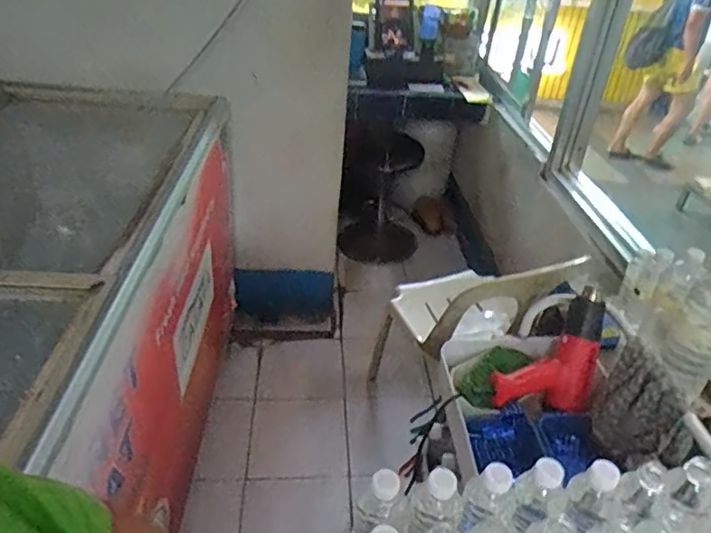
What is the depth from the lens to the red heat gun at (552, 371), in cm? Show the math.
Opposite edges: (493, 406), (604, 302)
Actual size across the line of sight ≈ 27.4 cm
Size in pixels = √((604 − 493)² + (406 − 302)²) = 152 px
Focal length ≈ 560 px
Distance from the camera = focal length × actual size / size in pixels = 560 × 27.4 / 152 = 100.9 cm
